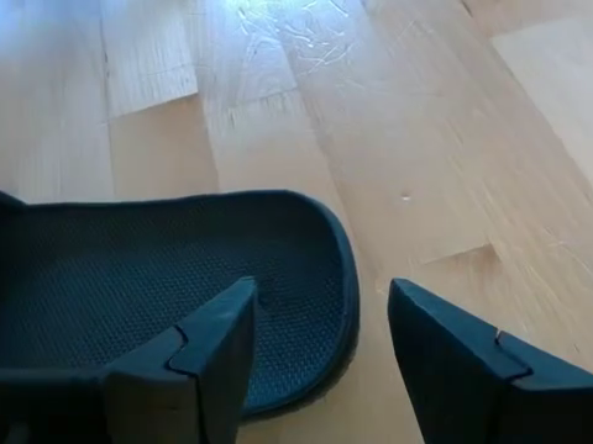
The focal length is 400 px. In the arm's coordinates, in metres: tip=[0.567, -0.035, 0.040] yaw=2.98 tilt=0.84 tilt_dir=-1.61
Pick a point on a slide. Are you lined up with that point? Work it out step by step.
Slide: at (137, 296)
Spot straight below the gripper: (328, 311)
Gap right in the image ≈ -0.065 m
Gap up in the image ≈ 0.009 m
Image right, in the arm's axes = (cos(yaw), sin(yaw)) = (cos(2.98), sin(2.98)) = (-0.987, 0.161)
Image up, in the arm's axes = (-sin(yaw), cos(yaw)) = (-0.161, -0.987)
Move = gap right · image right + gap up · image up = -0.065 · (-0.987, 0.161) + 0.009 · (-0.161, -0.987) = (0.063, -0.019) m
Goal = tip + move = (0.567, -0.035) + (0.063, -0.019) = (0.630, -0.054) m
Length of the move = √(0.063² + (-0.019)²) = 0.066 m
Lined up (within 0.02 m)? 0.066 ≥ 0.02, so no
